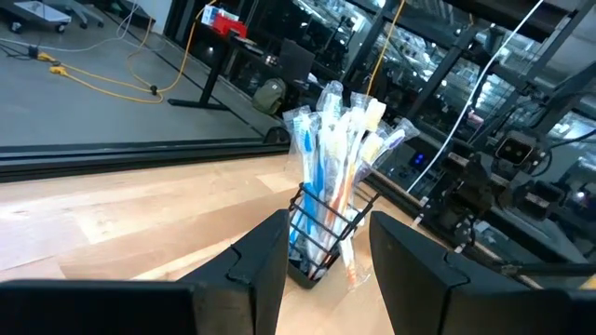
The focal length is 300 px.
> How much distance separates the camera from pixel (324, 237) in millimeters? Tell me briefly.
Around 335 millimeters.
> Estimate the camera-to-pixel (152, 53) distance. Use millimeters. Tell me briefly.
The camera is 3782 millimeters from pixel (152, 53).
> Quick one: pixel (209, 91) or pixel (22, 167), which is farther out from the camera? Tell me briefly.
I'd go with pixel (209, 91).
